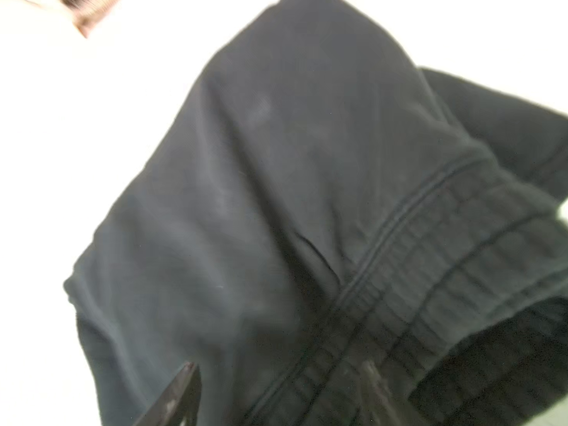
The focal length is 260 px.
In the left-right direction, the elastic waistband at [434, 278] is displaced from the claw by 6cm right.
